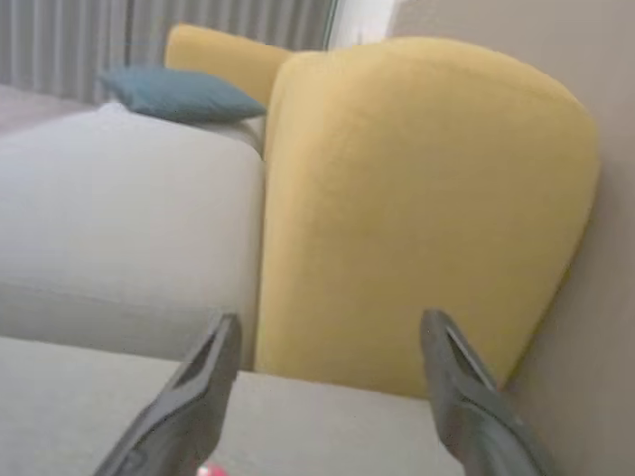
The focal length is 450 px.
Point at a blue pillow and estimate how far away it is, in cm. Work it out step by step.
Position in the image: (176, 95)
Endpoints: (106, 87), (262, 106)
Span in the image = √((262 - 106)² + (106 - 87)²) = 157 px
Actual span ≈ 54.2 cm
Distance from the camera = focal length × actual span / span in the image = 450 × 54.2 / 157 = 155.4 cm
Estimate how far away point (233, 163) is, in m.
1.127
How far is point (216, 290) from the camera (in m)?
0.569
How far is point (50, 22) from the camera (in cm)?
298.0
